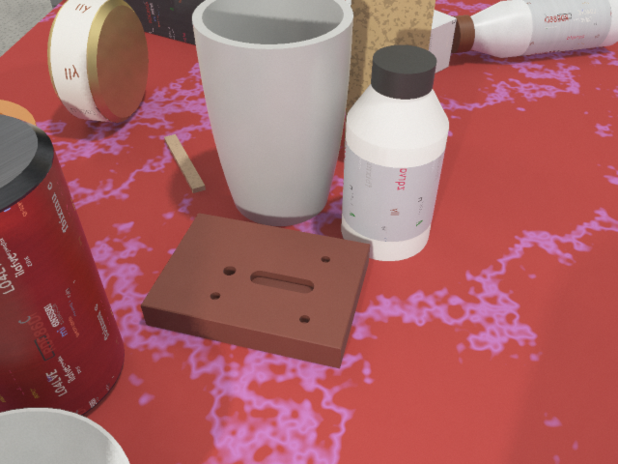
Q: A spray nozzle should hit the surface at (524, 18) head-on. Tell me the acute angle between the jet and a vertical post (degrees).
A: 47°
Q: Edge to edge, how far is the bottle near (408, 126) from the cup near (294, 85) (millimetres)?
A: 6 millimetres
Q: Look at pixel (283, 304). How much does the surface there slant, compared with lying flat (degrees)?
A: 0°
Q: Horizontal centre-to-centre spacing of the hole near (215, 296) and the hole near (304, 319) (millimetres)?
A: 47 millimetres
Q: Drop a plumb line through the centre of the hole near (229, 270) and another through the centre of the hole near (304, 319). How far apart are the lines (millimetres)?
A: 51 millimetres
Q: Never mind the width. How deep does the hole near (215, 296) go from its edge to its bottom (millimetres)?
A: 5 millimetres
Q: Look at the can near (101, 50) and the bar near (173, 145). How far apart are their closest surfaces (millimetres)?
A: 36 millimetres
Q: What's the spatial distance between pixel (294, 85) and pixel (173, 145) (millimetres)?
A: 157 millimetres
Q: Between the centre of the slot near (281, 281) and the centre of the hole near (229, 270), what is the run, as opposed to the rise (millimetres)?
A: 28 millimetres
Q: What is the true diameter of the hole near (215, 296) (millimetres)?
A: 5 millimetres
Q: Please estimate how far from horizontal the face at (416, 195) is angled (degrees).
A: 90°
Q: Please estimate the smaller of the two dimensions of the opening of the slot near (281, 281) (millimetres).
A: 9 millimetres
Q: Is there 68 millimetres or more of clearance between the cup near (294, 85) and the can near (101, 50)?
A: Yep
